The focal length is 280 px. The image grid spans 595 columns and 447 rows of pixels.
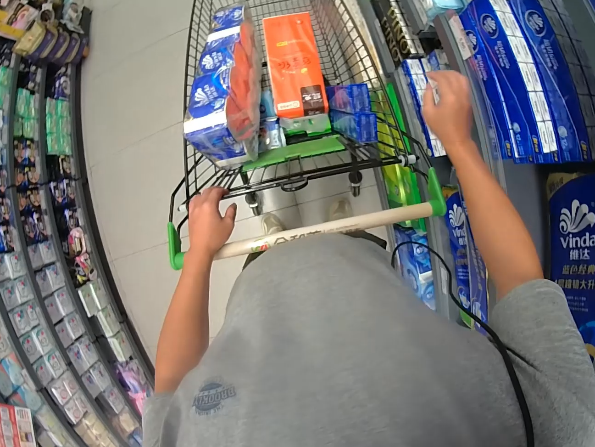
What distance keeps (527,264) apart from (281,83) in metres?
0.82

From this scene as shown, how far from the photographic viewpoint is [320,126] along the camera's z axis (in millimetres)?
919

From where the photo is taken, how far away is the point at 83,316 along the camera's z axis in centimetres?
115.8

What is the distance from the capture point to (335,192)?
1.43 m

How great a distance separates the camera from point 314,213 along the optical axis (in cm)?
145.1

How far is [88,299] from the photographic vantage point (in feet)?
3.95

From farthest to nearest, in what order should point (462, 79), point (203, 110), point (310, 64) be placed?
point (310, 64) > point (203, 110) > point (462, 79)

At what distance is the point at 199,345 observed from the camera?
1.224 ft

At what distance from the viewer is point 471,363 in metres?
0.17

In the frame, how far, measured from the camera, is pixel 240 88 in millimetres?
666

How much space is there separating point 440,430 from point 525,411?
0.07 m

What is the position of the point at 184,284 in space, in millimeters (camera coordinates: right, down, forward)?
(-182, 94, 422)

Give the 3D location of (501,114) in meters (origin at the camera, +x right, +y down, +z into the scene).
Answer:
(0.379, -0.215, 0.408)

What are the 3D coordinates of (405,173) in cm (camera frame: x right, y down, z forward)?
(41.9, -19.8, 104.5)

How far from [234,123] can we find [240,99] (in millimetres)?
96

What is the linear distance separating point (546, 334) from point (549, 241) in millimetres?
510

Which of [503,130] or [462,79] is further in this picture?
[503,130]

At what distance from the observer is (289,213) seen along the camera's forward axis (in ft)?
4.85

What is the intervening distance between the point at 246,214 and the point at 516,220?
1.29m

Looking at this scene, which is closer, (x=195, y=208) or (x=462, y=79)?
(x=462, y=79)

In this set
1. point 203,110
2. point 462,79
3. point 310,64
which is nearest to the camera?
point 462,79

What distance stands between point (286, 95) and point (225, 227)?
540mm

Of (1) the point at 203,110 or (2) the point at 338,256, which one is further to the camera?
(1) the point at 203,110
